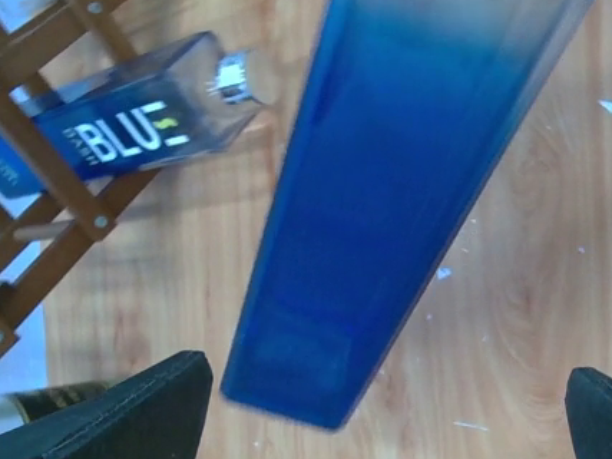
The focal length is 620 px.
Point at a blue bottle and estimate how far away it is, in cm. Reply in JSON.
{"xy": [439, 48], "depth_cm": 15.3}
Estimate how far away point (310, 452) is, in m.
0.445
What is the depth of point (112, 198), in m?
0.445
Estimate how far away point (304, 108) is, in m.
0.170
